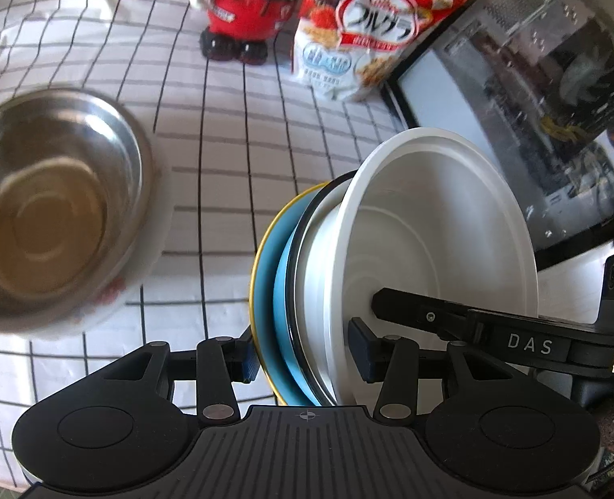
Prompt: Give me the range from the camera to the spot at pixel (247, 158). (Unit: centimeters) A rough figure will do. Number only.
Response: 28

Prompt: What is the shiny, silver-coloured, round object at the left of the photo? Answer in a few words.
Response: A metal bowl

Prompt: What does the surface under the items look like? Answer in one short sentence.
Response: It is a white surface with a grid of dark lines.

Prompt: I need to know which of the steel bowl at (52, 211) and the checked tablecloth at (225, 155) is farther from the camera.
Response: checked tablecloth

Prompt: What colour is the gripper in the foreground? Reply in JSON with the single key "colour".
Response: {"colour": "black"}

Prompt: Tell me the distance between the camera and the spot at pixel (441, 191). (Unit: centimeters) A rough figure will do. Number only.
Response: 15

